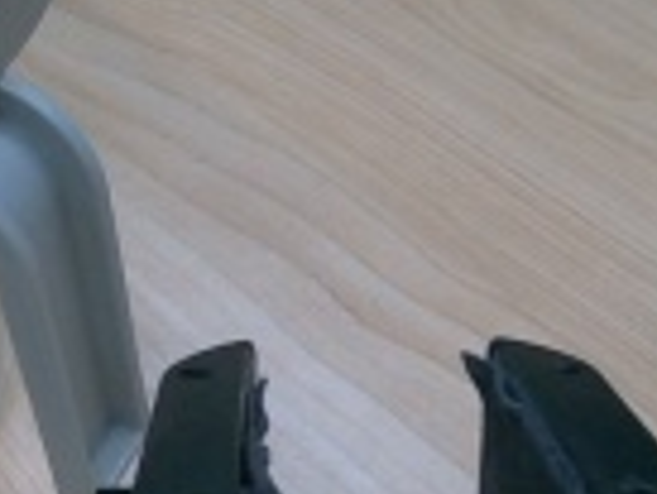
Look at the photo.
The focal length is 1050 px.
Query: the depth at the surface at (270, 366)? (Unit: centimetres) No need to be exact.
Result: 23cm
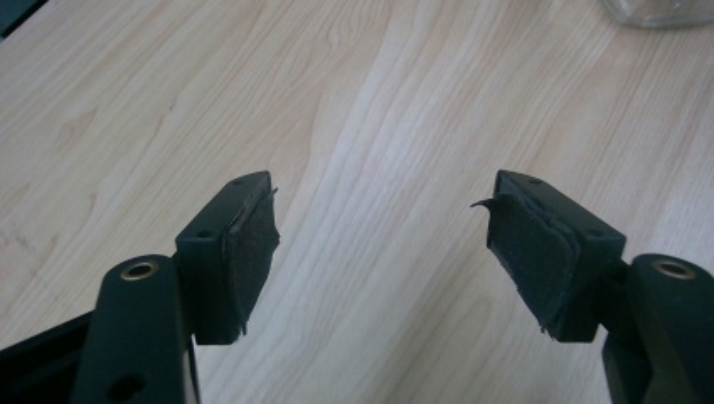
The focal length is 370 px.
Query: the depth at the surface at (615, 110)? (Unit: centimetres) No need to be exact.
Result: 17cm
